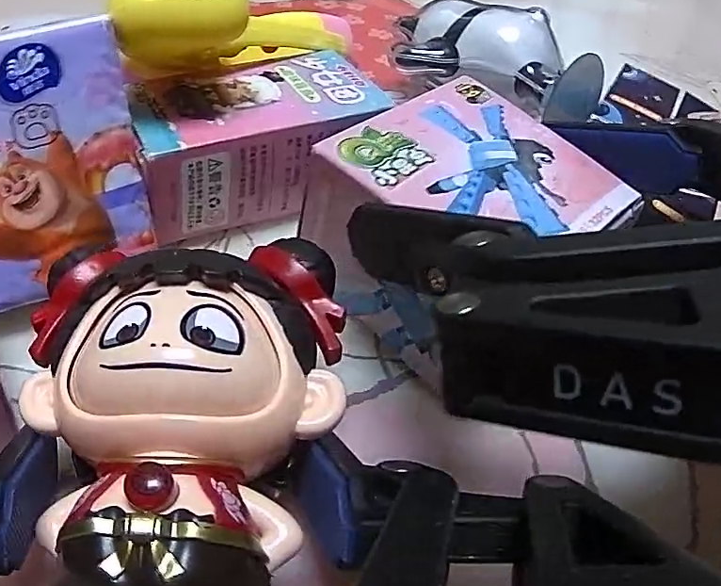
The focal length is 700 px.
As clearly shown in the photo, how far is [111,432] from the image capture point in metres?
0.107

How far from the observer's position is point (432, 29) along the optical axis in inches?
9.56

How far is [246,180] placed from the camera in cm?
19.4

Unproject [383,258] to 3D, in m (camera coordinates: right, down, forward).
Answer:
(0.004, -0.006, 0.134)

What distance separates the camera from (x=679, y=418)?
81 mm

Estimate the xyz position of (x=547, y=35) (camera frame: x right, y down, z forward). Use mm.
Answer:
(71, -89, 234)

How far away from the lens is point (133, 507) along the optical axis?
98mm

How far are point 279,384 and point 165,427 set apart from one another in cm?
2.0

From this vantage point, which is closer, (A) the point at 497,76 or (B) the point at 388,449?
(B) the point at 388,449

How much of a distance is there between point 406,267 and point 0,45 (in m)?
0.105

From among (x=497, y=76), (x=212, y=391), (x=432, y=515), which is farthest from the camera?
(x=497, y=76)

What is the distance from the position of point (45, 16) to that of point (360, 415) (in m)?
0.256

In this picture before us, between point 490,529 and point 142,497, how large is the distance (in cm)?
5.1

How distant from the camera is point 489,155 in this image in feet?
0.551

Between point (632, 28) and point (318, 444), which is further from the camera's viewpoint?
point (632, 28)

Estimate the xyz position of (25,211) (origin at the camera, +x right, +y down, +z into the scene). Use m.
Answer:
(-0.080, -0.020, 0.154)

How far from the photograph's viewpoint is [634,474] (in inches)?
6.78

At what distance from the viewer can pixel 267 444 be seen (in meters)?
0.113

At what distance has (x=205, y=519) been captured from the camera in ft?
0.322

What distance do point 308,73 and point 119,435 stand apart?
136 millimetres

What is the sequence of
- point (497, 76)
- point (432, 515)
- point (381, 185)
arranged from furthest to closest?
point (497, 76) → point (381, 185) → point (432, 515)

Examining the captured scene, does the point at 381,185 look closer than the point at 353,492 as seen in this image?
No
